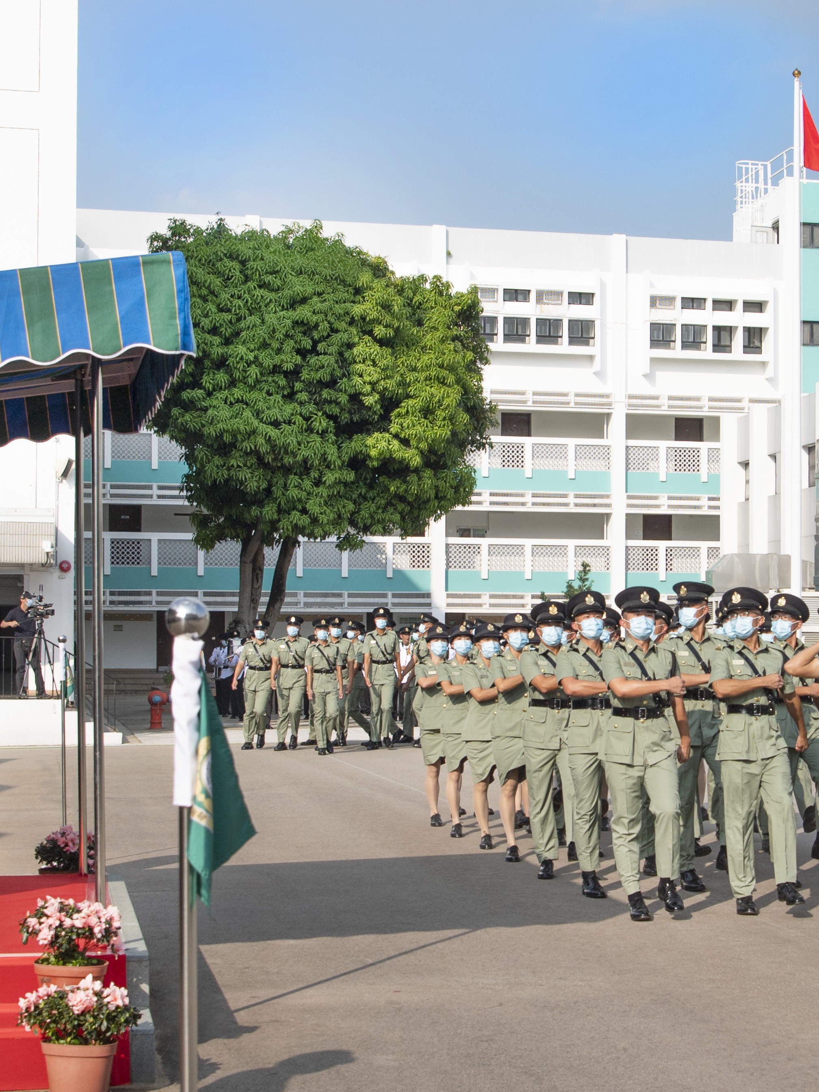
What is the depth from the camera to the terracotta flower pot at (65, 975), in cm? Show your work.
Opposite edges: (34, 971), (106, 971)
True size across the view ~ 29.1 cm
Apparent size = 106 - 34 = 72 px
Focal length ~ 1440 px
Distance = focal length * true size / apparent size = 1440 * 29.1 / 72 = 582.0 cm
